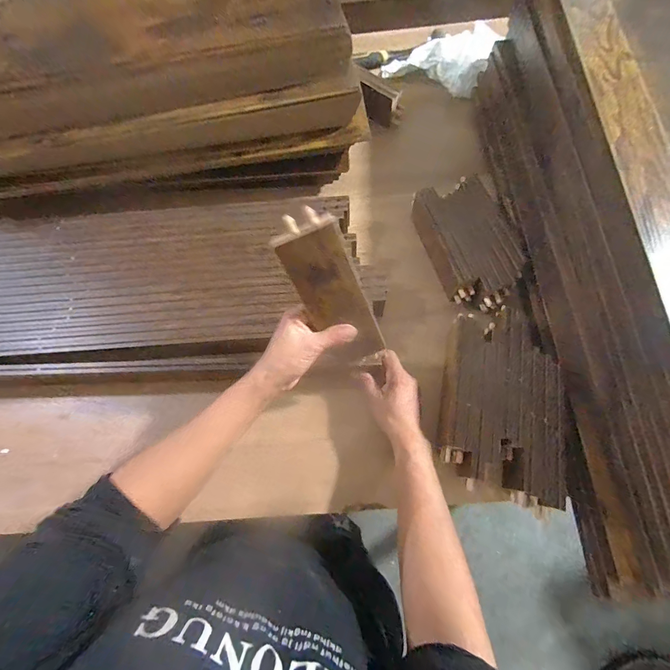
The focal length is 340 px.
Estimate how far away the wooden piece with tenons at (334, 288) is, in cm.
36.2
